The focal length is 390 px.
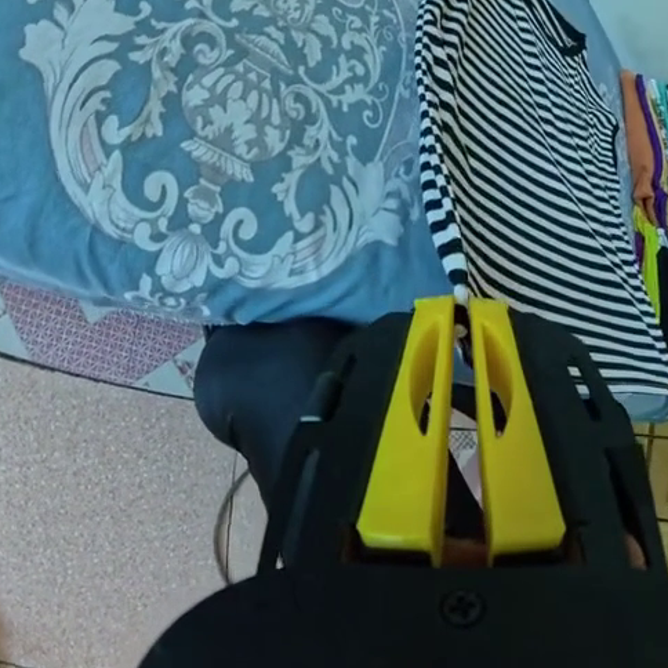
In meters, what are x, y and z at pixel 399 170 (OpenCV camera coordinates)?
(0.076, -0.211, 0.471)

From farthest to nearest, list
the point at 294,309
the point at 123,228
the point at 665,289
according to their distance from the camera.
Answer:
the point at 665,289
the point at 294,309
the point at 123,228

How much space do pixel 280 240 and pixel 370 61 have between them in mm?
291

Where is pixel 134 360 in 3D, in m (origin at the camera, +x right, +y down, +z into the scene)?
(-0.596, 0.081, 1.110)

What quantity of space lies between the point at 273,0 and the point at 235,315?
365 mm

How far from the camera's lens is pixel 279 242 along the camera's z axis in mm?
376

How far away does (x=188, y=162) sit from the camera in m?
0.327

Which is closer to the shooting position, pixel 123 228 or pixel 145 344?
pixel 123 228

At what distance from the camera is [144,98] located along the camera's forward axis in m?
0.300

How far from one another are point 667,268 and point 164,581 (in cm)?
216.1

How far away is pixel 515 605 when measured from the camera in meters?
0.045

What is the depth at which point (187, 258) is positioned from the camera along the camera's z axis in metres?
0.345

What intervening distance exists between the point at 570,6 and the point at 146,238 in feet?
4.921

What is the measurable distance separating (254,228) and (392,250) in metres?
0.167

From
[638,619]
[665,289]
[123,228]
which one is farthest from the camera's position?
[665,289]

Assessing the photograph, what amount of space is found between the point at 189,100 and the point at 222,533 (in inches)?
51.23

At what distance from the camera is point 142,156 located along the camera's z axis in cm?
30.6

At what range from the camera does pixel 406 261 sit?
457 millimetres

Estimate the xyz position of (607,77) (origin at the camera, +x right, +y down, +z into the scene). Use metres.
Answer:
(1.003, -1.036, 1.052)

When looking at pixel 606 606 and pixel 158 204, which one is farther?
pixel 158 204

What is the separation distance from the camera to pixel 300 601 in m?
0.054

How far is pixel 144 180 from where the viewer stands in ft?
1.015
